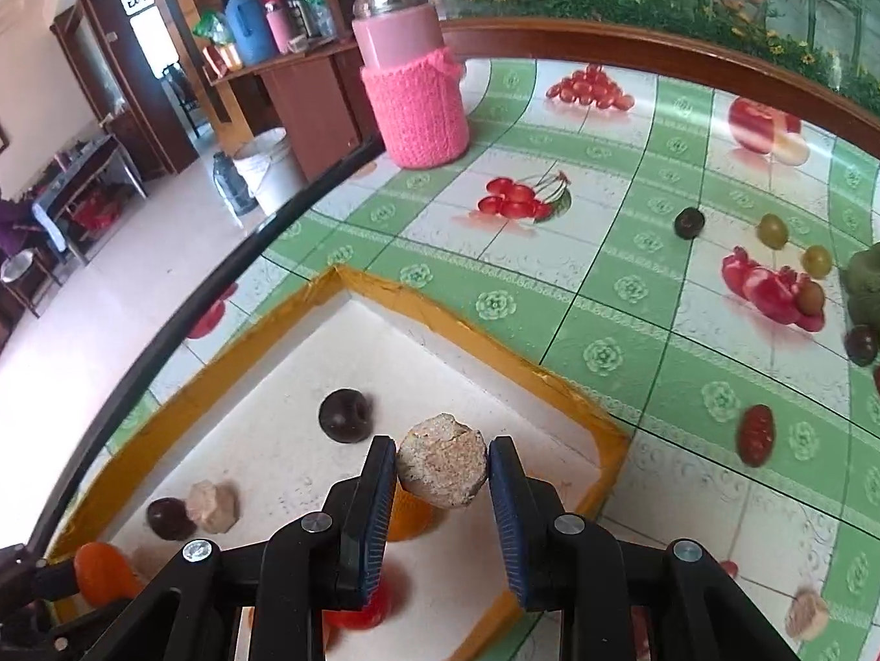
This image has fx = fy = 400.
comparing the wrinkled black fruit at pixel (344, 413) and the pink knitted-sleeve jar at pixel (416, 100), the one that's actually smaller is the wrinkled black fruit.
the depth move for the pink knitted-sleeve jar at pixel (416, 100) to reach the orange at pixel (409, 516), relative to the camera, is closer
The position of the wrinkled black fruit at pixel (344, 413), relative to the pink knitted-sleeve jar at pixel (416, 100) in the camera's left/right, up/down and forward/back directions, is 3 cm left, 22 cm down and 9 cm back.
Along the image's vertical axis, the orange at pixel (409, 516) is displaced from the wrinkled black fruit at pixel (344, 413) in this direction: down.
